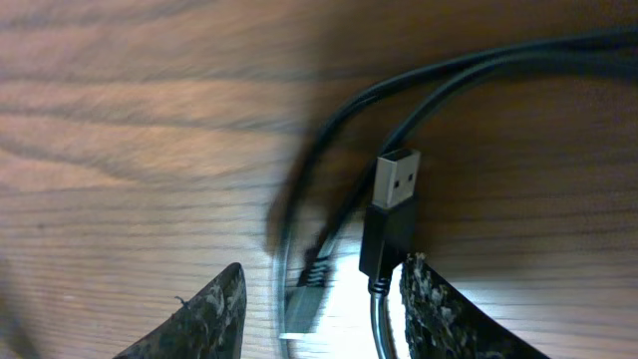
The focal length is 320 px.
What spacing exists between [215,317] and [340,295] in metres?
0.043

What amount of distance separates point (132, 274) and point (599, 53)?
16.6cm

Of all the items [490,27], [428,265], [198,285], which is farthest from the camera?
[198,285]

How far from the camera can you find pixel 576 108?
7.4 cm

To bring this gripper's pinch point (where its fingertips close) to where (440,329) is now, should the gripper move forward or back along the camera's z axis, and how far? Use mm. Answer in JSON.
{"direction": "back", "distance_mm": 19}

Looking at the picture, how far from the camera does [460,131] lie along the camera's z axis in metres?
0.083

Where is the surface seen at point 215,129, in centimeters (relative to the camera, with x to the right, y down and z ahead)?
(-3.2, -1.6, 10.3)

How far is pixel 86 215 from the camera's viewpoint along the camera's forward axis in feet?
0.429

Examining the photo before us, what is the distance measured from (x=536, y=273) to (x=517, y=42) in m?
0.060

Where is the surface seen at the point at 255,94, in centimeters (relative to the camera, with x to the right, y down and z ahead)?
(-1.8, -2.5, 9.6)

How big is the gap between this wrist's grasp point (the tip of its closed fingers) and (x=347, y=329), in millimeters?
25

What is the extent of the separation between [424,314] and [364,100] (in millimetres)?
60

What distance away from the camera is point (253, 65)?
0.093 m

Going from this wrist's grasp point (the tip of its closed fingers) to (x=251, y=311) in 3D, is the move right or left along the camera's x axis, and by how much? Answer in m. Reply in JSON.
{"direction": "left", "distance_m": 0.024}

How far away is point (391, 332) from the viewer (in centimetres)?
10.5

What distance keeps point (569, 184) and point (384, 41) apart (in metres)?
0.058

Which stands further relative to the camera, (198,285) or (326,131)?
(198,285)

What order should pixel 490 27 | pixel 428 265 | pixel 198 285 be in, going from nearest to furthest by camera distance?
pixel 490 27
pixel 428 265
pixel 198 285

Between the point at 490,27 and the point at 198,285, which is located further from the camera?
the point at 198,285

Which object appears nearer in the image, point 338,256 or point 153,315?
point 338,256

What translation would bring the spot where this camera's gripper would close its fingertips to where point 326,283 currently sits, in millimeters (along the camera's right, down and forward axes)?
(4, 0, 12)

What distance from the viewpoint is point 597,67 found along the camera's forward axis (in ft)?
0.234

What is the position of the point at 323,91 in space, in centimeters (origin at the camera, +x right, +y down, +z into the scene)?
(0.2, -2.4, 9.0)

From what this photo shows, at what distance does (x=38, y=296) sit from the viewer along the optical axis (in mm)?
156

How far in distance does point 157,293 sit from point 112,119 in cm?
7.1

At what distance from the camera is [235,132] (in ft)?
0.332

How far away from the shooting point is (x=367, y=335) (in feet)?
0.355
